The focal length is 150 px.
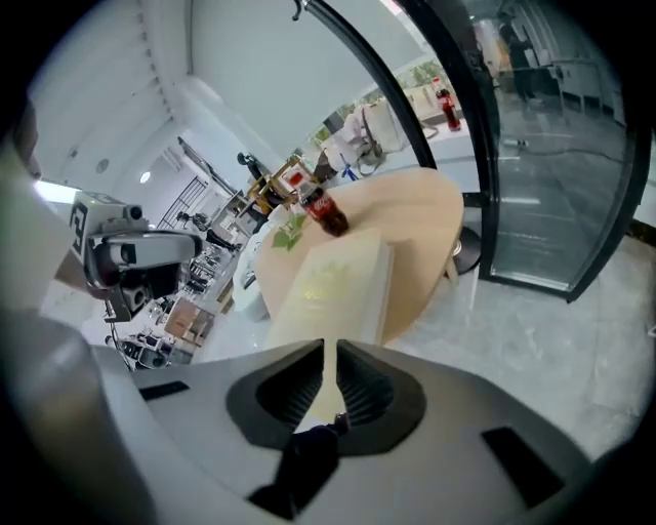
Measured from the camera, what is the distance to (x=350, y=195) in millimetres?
467

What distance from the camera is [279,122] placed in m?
1.10

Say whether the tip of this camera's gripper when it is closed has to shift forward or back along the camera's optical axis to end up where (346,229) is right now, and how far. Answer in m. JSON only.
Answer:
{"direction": "forward", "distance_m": 0.235}

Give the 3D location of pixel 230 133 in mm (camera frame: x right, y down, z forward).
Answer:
(-1167, -1490, 1283)

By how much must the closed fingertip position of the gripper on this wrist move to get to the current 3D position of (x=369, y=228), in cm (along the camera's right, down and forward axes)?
(8.2, -12.1, 18.9)

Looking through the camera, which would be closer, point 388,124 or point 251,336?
point 388,124

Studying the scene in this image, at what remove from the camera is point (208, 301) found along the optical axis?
2.43 meters

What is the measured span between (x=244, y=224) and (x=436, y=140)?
10.478ft

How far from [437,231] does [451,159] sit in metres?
0.65

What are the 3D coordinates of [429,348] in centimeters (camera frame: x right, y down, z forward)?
(34.1, 29.5, 44.2)

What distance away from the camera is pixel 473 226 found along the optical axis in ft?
1.86

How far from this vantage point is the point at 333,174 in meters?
1.09

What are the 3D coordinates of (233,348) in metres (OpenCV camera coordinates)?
(-1.011, 0.881, 1.321)

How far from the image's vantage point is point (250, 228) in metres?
2.90

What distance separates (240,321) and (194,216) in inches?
98.89

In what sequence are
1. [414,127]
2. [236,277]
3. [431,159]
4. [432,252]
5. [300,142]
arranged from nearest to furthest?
[432,252] < [414,127] < [431,159] < [300,142] < [236,277]

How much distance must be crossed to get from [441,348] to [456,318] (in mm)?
117

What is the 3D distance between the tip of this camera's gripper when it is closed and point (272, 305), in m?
0.31

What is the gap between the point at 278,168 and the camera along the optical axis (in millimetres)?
1648

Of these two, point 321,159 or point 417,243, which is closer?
point 417,243

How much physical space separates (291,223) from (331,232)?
0.30 m

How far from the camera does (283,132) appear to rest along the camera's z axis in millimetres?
1205

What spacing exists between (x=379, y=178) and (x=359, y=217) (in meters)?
0.17

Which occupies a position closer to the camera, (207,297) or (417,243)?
(417,243)

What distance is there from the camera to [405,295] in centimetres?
17.2

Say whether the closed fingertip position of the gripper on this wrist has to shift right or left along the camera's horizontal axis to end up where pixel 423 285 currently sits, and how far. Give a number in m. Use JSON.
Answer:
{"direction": "right", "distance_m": 0.115}

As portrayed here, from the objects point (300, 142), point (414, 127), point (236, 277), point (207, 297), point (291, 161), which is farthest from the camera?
point (207, 297)
